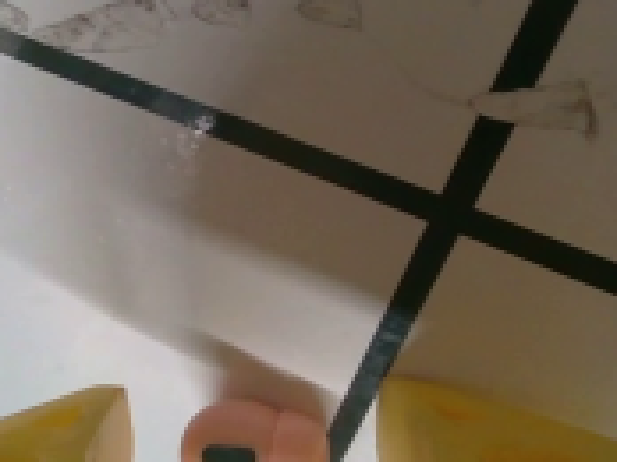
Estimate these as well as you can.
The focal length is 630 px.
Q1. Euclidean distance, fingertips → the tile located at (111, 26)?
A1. ~2.3 inches

